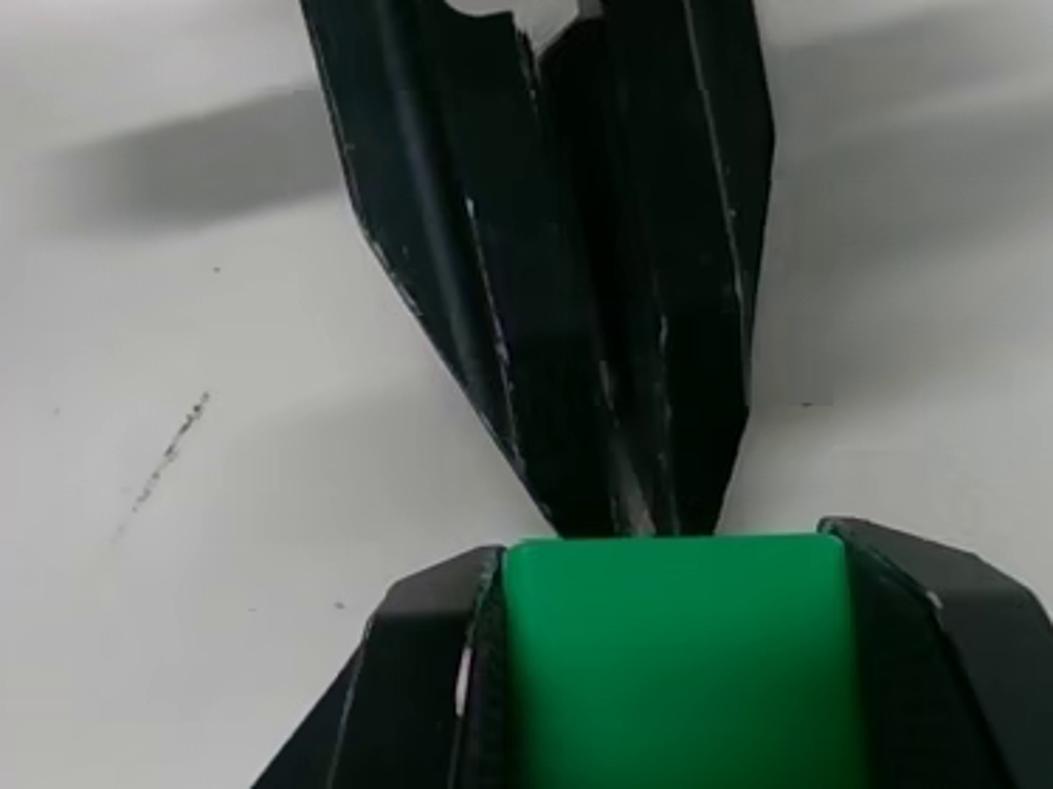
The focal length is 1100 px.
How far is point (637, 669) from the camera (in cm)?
8.5
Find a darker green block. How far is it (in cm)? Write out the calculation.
Position in the image: (685, 714)
Edge pixels: (517, 728), (860, 718)
Span in pixels = sqrt((860 - 517)^2 + (728 - 718)^2) = 343 px
Physical span: about 2.6 cm
Distance = focal length * physical span / span in pixels = 1100 * 2.6 / 343 = 8.3 cm
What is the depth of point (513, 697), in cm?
8.4
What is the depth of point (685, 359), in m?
0.091
